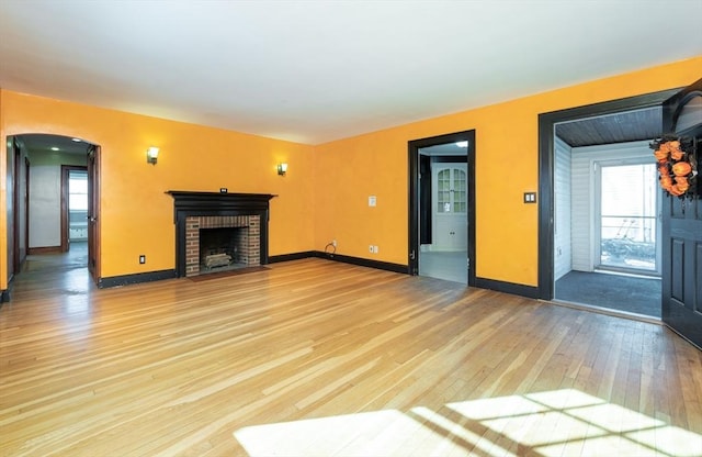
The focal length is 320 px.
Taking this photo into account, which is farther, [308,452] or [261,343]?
[261,343]

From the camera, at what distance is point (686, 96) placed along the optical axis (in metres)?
2.75

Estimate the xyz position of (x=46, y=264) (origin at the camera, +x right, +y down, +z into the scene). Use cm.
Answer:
(-596, 70, 631)

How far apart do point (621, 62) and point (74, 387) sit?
516cm

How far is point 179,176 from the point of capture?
5273mm

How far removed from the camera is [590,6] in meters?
2.26

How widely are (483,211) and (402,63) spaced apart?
2384 mm

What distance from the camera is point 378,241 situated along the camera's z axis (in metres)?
5.93

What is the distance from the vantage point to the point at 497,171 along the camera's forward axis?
14.3 ft

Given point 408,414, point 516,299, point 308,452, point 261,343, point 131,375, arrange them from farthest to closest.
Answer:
point 516,299 > point 261,343 > point 131,375 > point 408,414 > point 308,452

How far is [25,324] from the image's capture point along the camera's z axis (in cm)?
310

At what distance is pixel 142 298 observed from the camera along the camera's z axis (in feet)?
13.3

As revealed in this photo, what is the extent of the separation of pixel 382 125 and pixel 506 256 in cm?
290

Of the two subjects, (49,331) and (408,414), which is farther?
(49,331)

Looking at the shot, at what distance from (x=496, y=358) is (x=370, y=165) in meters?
4.29

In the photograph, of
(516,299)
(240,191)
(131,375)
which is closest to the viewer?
(131,375)

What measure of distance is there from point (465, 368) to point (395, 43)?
104 inches

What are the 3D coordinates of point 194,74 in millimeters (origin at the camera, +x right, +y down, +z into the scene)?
(-1630, -1607, 3361)

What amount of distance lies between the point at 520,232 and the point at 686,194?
1637 millimetres

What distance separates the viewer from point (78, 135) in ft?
14.1

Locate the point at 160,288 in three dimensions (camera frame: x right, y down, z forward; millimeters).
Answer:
(-2687, 844, 4551)

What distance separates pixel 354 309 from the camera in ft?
11.8

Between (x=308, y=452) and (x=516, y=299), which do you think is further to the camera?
(x=516, y=299)
